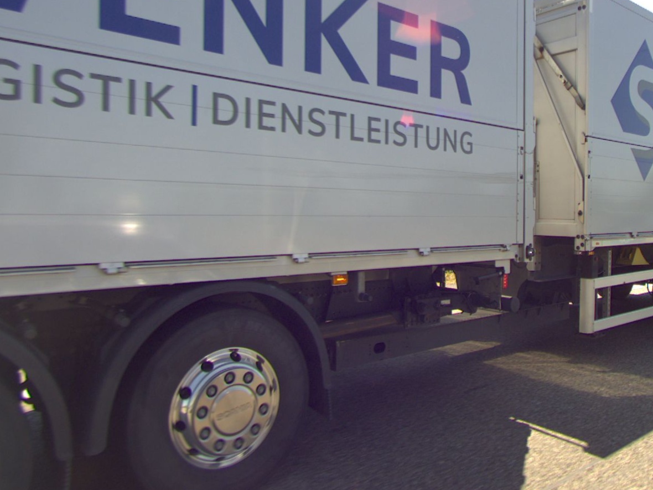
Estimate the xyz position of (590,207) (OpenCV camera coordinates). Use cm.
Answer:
(256, -34, 508)

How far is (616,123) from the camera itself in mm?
4895

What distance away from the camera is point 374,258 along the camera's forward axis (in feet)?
10.6

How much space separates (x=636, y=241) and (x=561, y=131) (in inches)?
51.7

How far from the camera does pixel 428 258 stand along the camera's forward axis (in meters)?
3.47

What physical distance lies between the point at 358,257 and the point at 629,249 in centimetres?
387

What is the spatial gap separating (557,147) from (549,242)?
52.9 inches

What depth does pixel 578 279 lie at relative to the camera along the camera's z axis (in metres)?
6.04

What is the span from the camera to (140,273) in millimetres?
2512

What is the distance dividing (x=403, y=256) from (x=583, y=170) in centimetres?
282

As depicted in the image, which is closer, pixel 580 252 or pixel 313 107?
pixel 313 107

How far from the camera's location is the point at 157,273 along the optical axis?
8.35 ft

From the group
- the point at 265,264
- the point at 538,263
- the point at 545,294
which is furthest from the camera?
the point at 545,294

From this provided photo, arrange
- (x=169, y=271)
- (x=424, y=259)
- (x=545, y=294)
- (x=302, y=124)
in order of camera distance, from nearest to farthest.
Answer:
(x=169, y=271), (x=302, y=124), (x=424, y=259), (x=545, y=294)

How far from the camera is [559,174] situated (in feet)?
17.4

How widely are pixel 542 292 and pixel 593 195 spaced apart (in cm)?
189

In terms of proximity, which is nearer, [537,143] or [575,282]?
[537,143]

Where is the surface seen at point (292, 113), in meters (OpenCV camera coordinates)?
(-0.18, -0.69, 3.01)

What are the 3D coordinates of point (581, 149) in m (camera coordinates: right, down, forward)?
(2.50, -0.90, 5.10)

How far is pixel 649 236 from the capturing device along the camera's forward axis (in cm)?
541

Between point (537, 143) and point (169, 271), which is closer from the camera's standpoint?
point (169, 271)

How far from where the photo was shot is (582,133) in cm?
505

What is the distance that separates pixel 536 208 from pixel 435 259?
2486 mm
